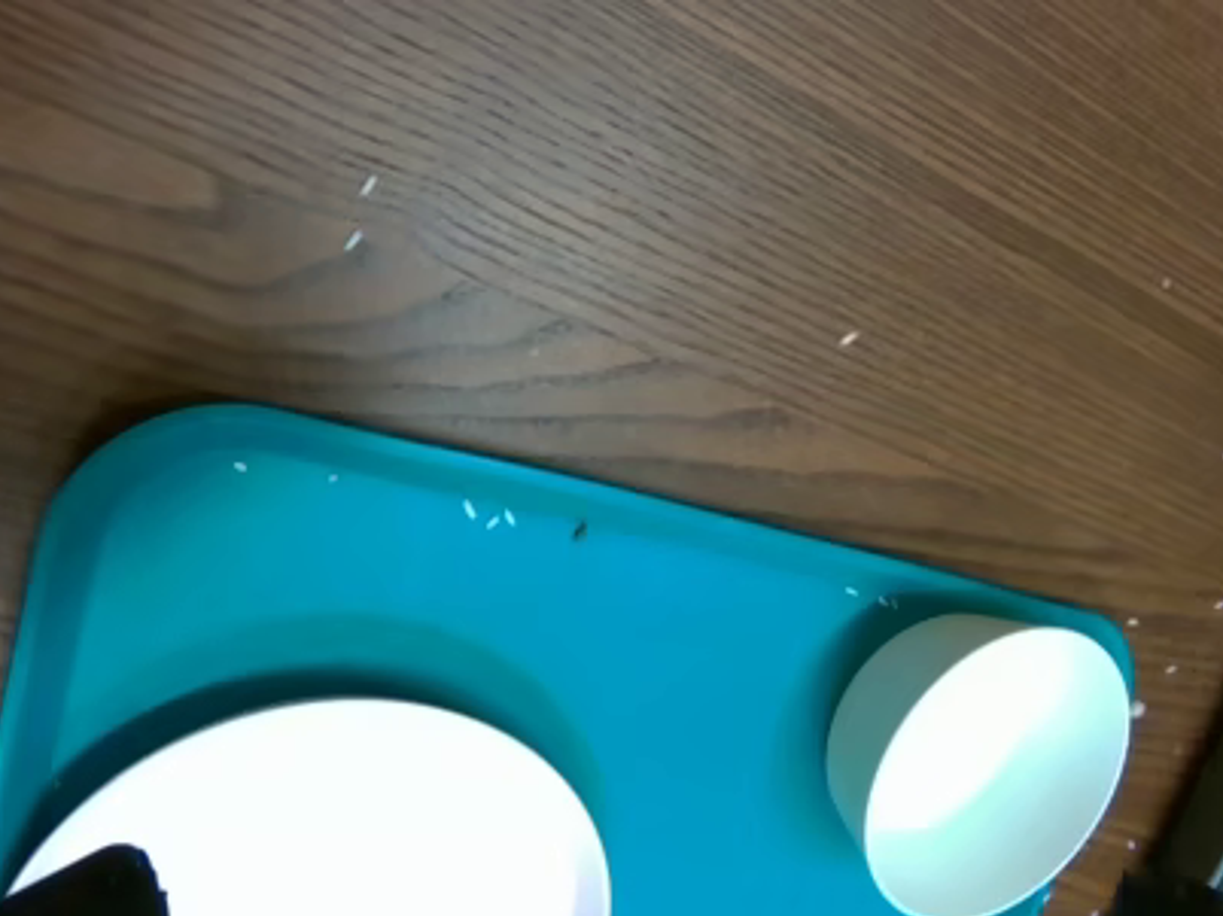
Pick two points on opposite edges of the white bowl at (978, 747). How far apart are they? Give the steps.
True size ~ 11.4 cm
Opposite edges: (827, 750), (1113, 793)
Size in pixels = sqrt((1113 - 827)**2 + (793 - 750)**2) = 289 px
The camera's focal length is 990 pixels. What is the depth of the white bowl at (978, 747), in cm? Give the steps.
Distance from the camera = focal length * true size / size in pixels = 990 * 11.4 / 289 = 39.1 cm
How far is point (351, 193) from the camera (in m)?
0.26
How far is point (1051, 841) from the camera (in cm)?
38.0
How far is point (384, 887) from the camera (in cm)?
31.4
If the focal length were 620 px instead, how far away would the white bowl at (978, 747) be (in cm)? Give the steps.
Distance from the camera = focal length * true size / size in pixels = 620 * 11.4 / 289 = 24.5 cm
